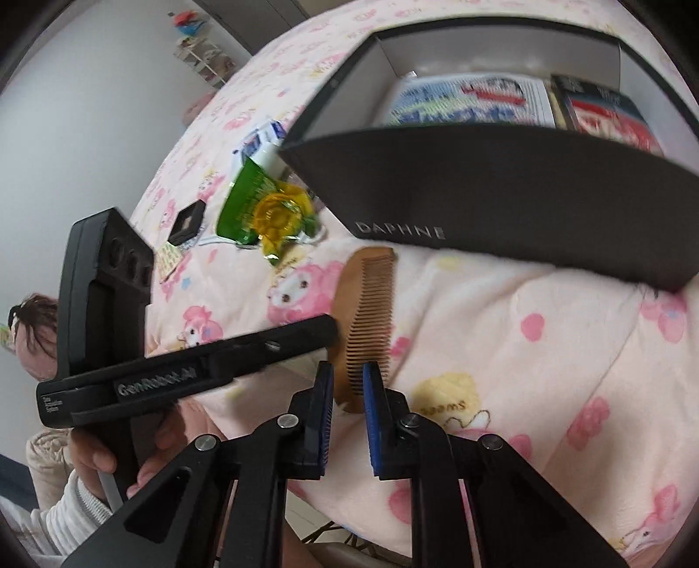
(1) Which is closest to the camera between point [371, 77] and point [539, 282]?
Solution: point [539, 282]
(2) What distance separates point [352, 215] from the pink cartoon-print blanket at [546, 372] (millimeters)? Digits only.
Solution: 169
(3) Find a small black case. Give the pixel, then the depth in millimeters.
Solution: [188, 221], 392 millimetres
(4) Say which is more distant from the camera: the black box at [503, 197] or point [333, 107].
Solution: point [333, 107]
(5) Does point [159, 225] sit beyond the 1100 millimetres mark from the camera? Yes or no?
Solution: no
